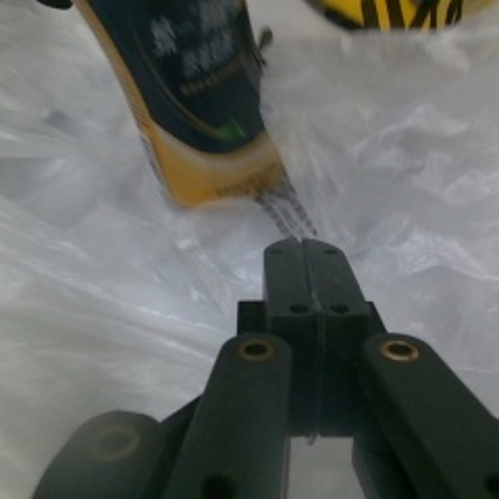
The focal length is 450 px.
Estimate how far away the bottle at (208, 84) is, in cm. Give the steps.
Actual size ≈ 4.7 cm
Edge pixels: (130, 107), (260, 69)
Size in pixels = √((260 − 130)² + (107 − 69)²) = 135 px
Depth = focal length × actual size / size in pixels = 450 × 4.7 / 135 = 15.7 cm
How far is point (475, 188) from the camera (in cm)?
18.7
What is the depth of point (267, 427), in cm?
5.5
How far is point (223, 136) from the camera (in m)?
0.16
